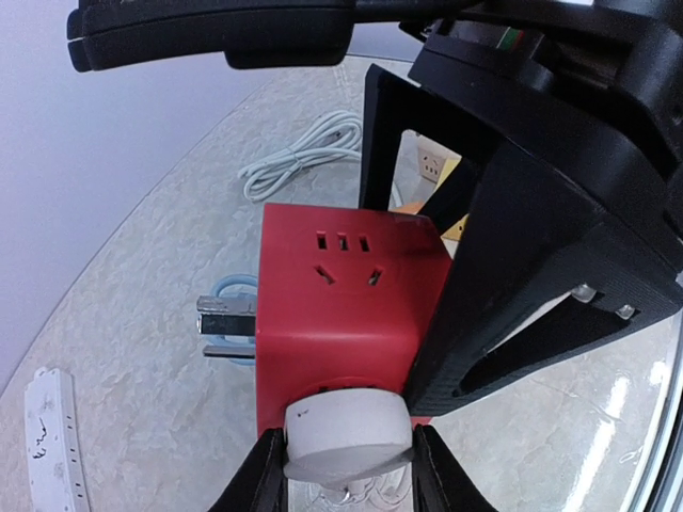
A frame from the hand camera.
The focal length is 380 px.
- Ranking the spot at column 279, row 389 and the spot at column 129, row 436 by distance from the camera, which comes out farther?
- The spot at column 129, row 436
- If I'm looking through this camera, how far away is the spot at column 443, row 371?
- 7.9cm
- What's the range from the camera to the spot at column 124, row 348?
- 38.9cm
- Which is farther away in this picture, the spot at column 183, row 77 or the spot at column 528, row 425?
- The spot at column 183, row 77
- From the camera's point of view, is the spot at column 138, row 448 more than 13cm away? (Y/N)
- Y
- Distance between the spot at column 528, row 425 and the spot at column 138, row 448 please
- 37.0cm
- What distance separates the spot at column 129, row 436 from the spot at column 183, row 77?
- 51.5cm
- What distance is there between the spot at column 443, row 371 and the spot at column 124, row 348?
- 42.8cm
